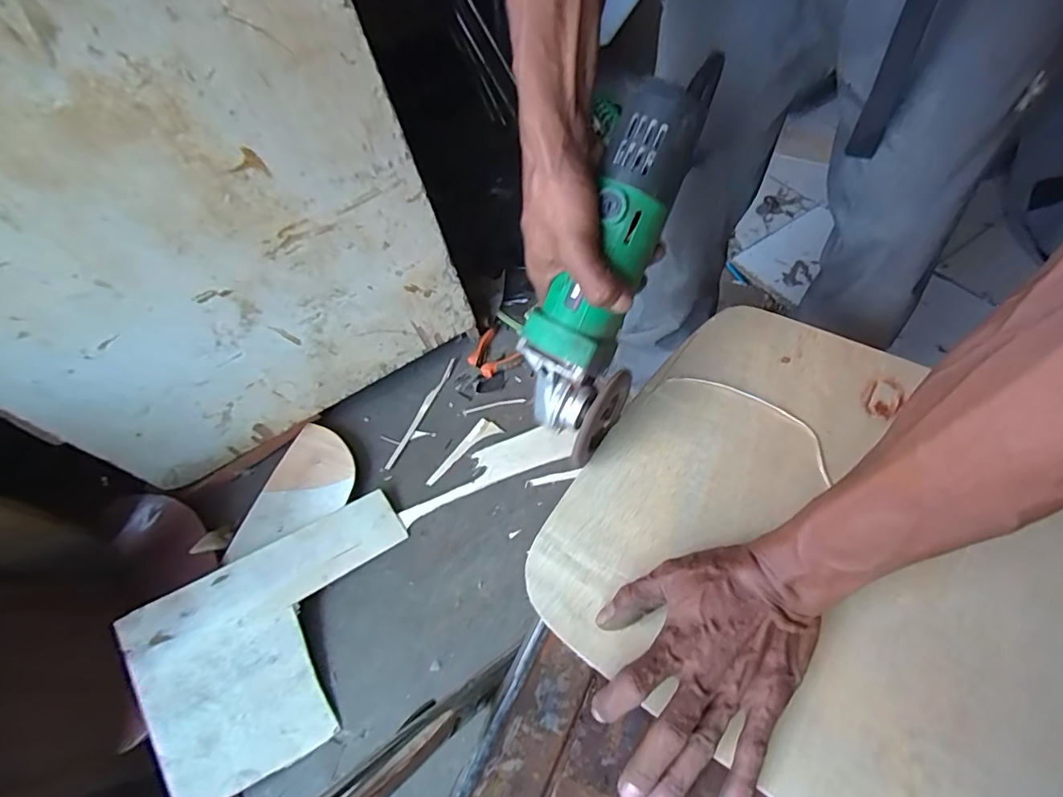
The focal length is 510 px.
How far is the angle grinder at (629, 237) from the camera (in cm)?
38.9
